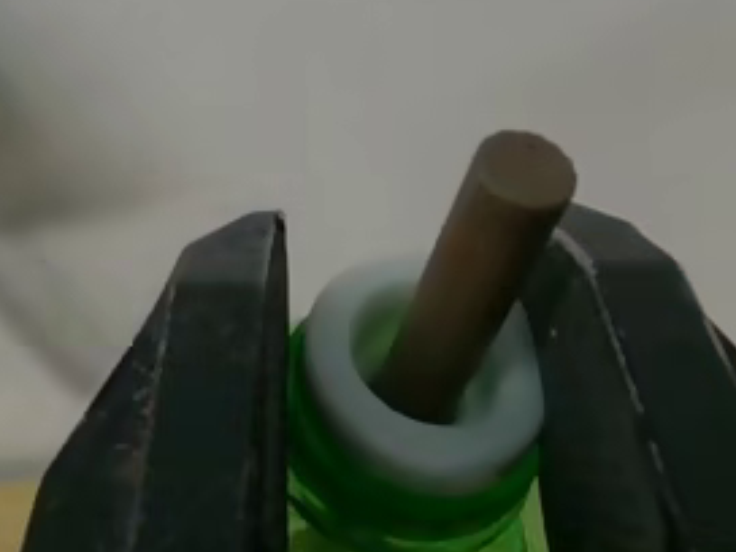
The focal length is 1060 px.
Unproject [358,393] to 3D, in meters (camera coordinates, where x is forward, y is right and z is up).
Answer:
(0.086, -0.001, -0.009)

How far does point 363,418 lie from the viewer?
0.278 ft

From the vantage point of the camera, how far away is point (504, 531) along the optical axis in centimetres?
9.3

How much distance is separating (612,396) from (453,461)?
0.015 m

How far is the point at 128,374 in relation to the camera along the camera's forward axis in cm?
7.3

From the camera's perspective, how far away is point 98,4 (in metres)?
0.253

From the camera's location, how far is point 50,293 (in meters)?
0.345

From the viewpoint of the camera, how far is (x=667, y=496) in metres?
0.066

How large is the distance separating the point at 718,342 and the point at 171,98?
218 millimetres

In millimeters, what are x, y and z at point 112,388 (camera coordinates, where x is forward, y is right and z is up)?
(73, -18, -8)

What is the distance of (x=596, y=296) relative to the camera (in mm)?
78

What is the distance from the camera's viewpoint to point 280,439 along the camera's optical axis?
0.074 metres

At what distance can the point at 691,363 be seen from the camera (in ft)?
0.239

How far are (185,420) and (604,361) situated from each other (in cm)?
2.9

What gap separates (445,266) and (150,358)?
21mm

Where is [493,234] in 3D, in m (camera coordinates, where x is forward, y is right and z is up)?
(0.070, 0.008, 0.003)
